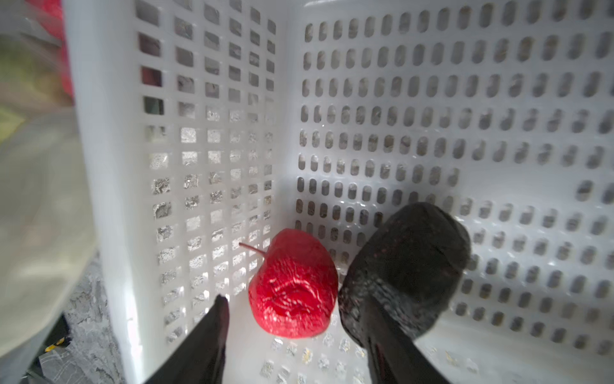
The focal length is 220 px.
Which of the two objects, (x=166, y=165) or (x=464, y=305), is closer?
(x=166, y=165)

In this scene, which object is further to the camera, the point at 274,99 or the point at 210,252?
the point at 274,99

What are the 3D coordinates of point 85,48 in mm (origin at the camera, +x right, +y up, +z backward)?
(-71, 43, -72)

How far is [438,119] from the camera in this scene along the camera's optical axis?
12.5 cm

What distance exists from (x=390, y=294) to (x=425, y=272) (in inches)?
0.77

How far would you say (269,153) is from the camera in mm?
150

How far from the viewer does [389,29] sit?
12.4 centimetres

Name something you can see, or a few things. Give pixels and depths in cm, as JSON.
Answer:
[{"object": "red strawberry", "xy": [292, 265], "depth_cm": 12.1}, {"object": "dark eggplant", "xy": [412, 262], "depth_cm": 10.5}]

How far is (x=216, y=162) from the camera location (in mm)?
116

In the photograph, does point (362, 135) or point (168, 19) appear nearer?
point (168, 19)

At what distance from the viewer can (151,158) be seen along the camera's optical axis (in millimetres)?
89

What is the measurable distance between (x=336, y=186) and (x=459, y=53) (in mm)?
97

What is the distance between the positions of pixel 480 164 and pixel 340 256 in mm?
102

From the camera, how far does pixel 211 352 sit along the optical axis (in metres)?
0.074

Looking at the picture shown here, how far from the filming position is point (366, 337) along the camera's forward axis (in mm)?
97

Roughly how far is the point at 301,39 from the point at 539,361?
238mm

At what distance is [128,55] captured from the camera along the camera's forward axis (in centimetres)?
7.7

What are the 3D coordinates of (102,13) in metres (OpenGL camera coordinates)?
(-0.064, 0.054, -0.071)
